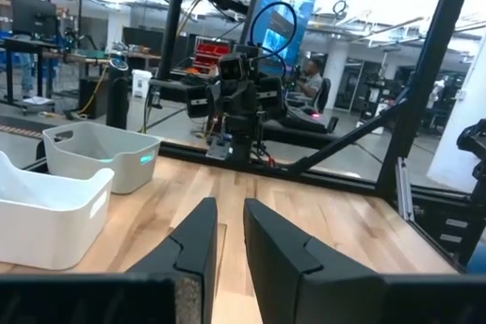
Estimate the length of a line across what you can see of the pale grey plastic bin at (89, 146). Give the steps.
True size ~ 20.3 cm
Edges: (44, 144), (154, 169)
Size in pixels = sqrt((154 - 44)**2 + (169 - 144)**2) = 113 px
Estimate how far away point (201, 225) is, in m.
0.081
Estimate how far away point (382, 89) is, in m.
4.073
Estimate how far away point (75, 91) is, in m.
4.683
